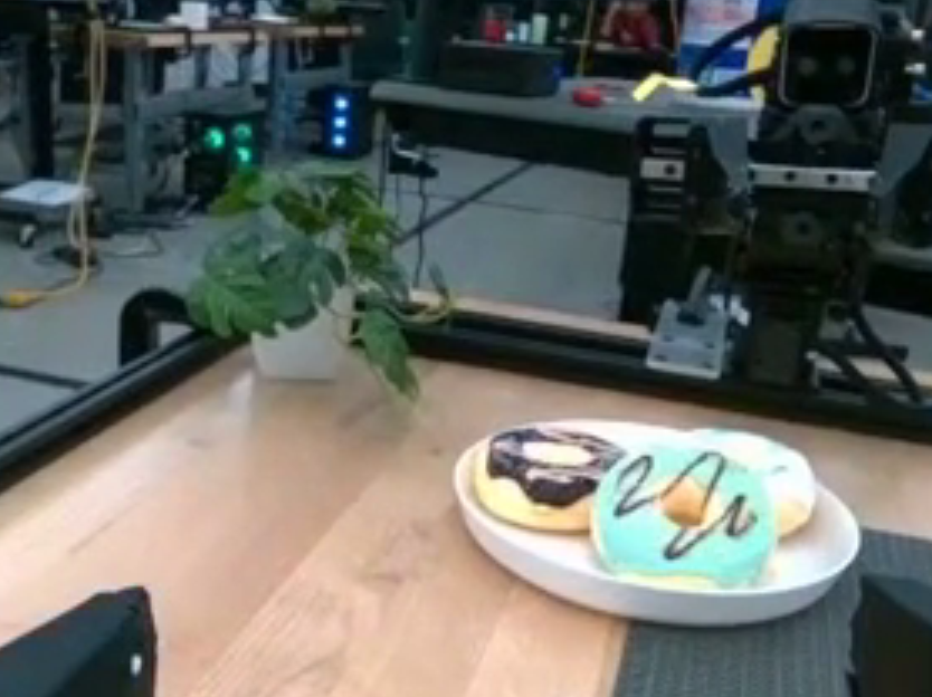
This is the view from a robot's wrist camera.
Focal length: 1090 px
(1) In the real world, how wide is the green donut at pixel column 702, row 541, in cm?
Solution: About 7.9 cm, judging by the image.
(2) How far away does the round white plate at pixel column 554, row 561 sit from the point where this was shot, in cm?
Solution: I'd estimate 47.1 cm.
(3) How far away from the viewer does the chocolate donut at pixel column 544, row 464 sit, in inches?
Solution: 21.3 in.
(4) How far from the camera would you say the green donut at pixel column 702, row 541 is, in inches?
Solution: 18.8 in.
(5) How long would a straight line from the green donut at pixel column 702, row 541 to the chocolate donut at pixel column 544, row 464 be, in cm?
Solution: They're about 9.3 cm apart.
